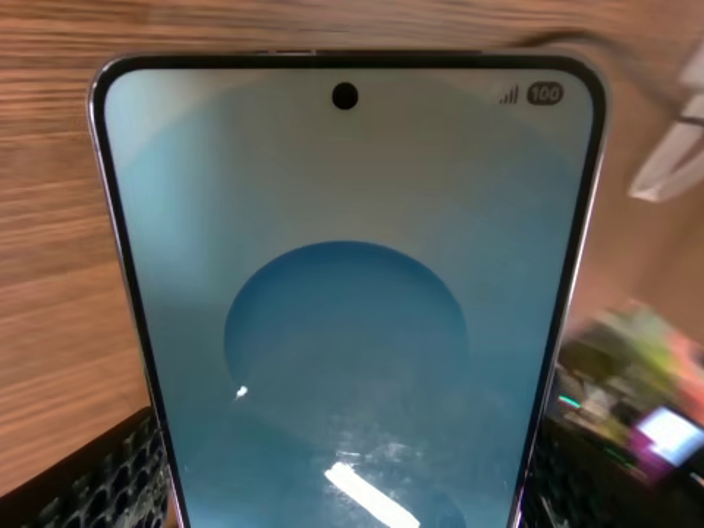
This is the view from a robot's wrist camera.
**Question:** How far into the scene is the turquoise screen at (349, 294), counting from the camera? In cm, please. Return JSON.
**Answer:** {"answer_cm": 7.8}

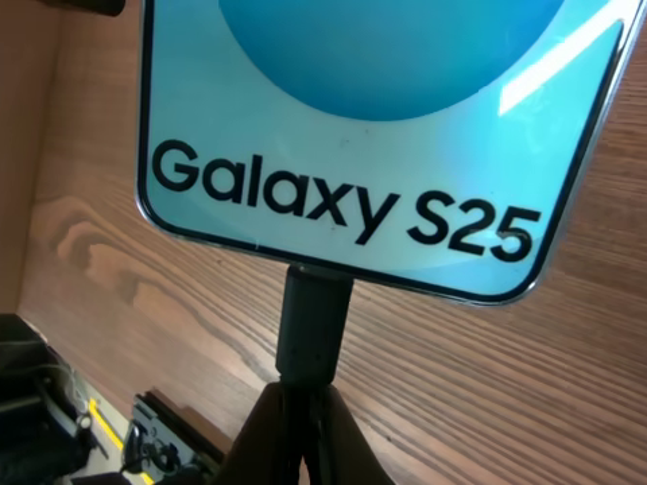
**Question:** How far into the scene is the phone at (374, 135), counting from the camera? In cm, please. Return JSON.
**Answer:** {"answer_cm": 6.2}

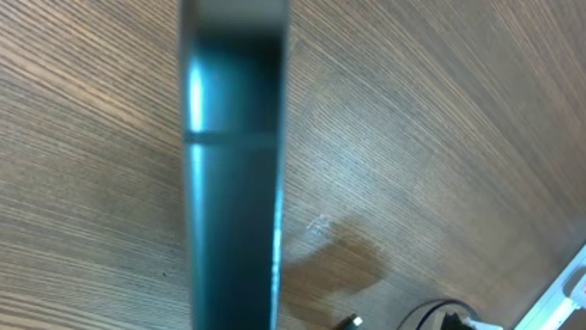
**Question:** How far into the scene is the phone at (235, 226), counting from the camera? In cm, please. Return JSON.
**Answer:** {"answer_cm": 4.4}

